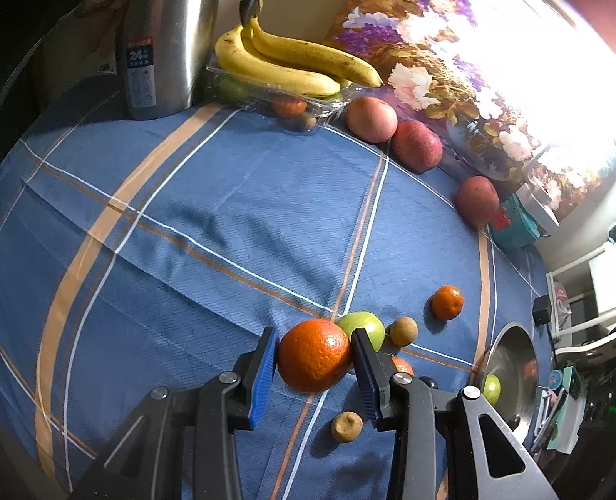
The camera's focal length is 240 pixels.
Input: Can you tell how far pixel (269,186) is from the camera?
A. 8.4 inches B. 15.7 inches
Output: A
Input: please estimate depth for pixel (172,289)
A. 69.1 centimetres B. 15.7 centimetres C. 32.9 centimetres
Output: B
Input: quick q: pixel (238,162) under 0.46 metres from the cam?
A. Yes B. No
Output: A
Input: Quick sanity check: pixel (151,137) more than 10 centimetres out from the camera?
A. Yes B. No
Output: A
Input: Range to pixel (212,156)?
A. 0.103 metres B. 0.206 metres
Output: B
